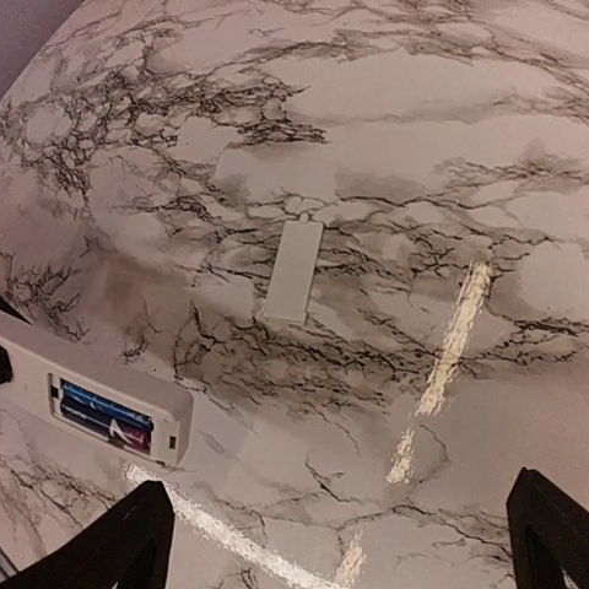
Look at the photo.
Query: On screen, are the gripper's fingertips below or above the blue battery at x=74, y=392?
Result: Below.
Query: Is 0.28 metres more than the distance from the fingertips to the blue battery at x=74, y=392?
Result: Yes.
